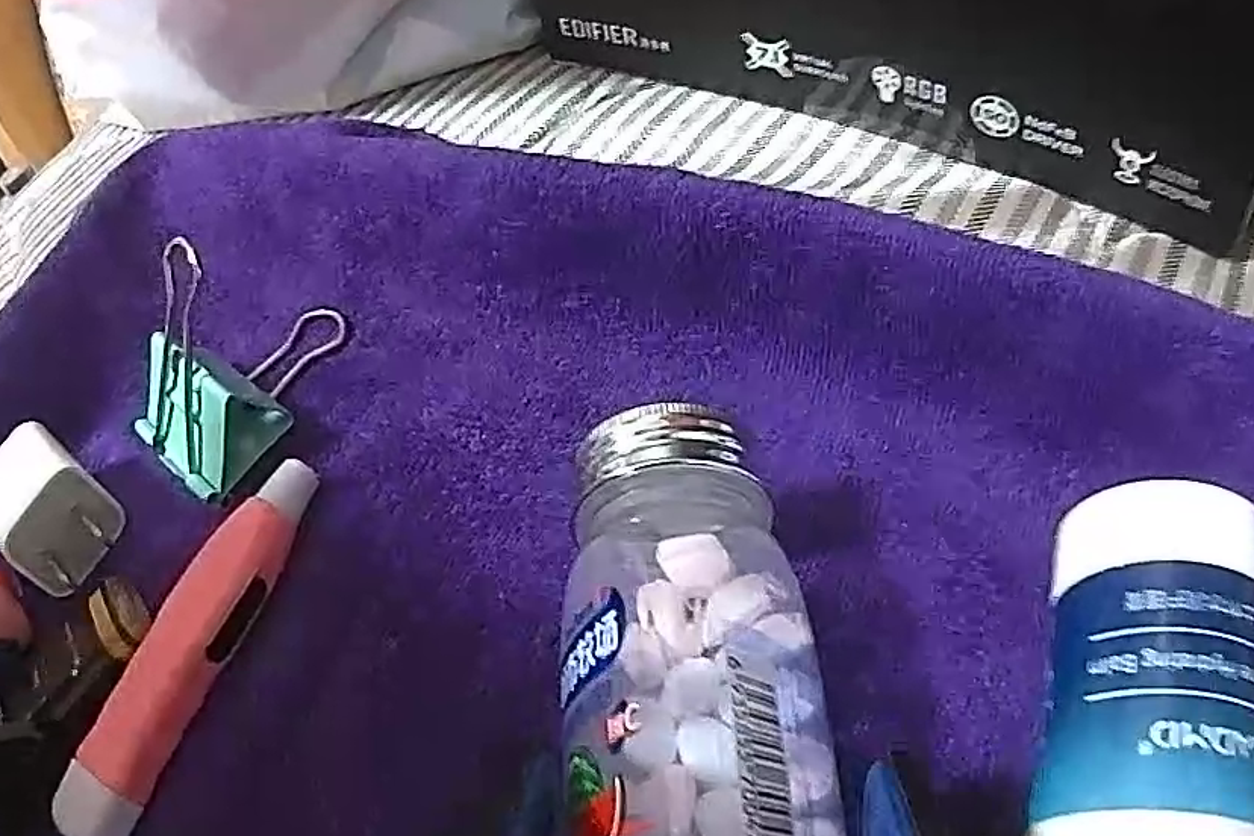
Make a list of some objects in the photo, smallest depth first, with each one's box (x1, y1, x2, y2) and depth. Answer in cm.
1. small white cylindrical roll: [675, 718, 739, 786]; 11.1 cm
2. small white cylindrical roll: [622, 706, 677, 774]; 11.2 cm
3. small white cylindrical roll: [663, 656, 725, 721]; 11.6 cm
4. small white cylindrical roll: [619, 622, 672, 691]; 11.9 cm
5. small white cylindrical roll: [703, 574, 791, 650]; 12.4 cm
6. small white cylindrical roll: [654, 533, 733, 598]; 12.6 cm
7. green binder clip: [135, 236, 348, 501]; 17.8 cm

